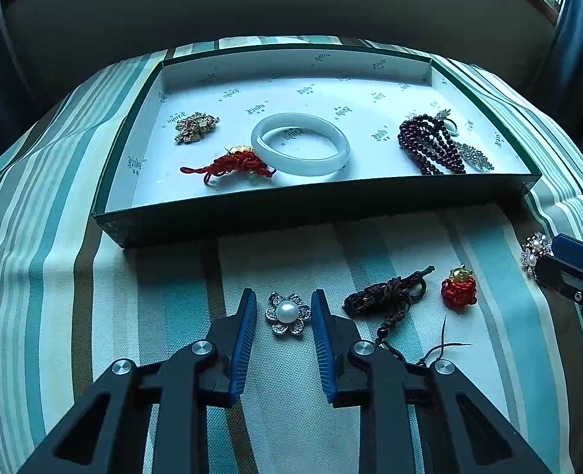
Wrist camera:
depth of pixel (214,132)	0.19 m
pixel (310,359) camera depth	0.11 m
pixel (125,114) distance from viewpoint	0.23 m
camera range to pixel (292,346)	0.12 m
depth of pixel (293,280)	0.14 m
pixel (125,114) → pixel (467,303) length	0.35 m
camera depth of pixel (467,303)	0.12 m
